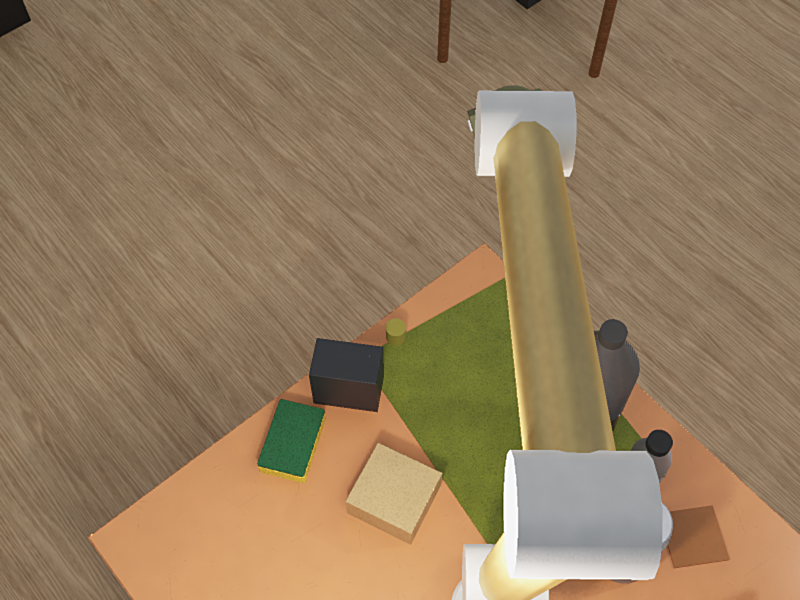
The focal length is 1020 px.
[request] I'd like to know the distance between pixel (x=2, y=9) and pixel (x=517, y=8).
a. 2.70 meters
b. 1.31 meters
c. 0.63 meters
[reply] b.
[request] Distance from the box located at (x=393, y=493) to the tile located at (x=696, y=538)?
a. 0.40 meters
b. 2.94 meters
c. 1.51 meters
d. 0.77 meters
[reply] a.
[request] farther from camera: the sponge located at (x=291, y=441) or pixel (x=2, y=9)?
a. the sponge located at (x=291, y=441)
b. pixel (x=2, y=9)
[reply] b.
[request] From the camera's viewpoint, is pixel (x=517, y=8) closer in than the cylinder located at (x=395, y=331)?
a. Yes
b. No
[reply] b.
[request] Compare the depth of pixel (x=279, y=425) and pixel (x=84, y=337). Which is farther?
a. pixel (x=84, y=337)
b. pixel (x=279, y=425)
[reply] a.
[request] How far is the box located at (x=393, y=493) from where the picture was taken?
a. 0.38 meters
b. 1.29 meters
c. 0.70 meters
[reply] b.
